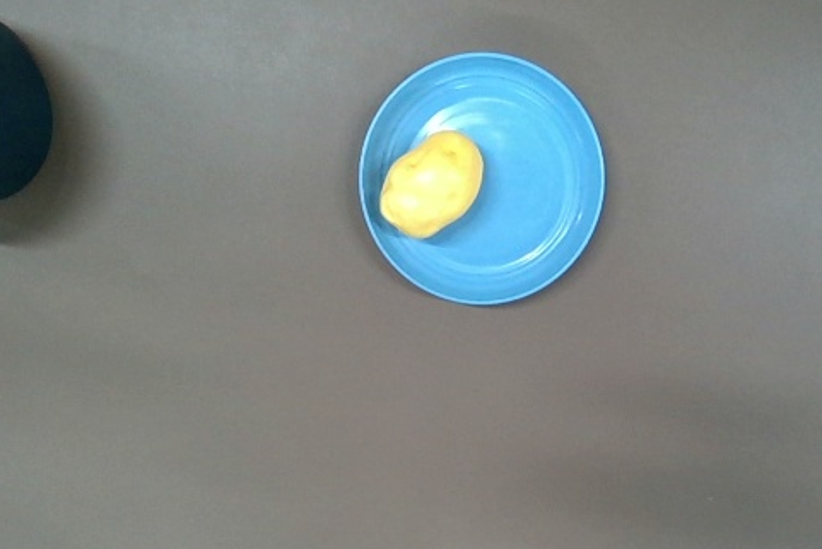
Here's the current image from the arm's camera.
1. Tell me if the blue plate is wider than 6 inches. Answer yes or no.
yes
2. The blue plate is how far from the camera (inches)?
That's 22 inches.
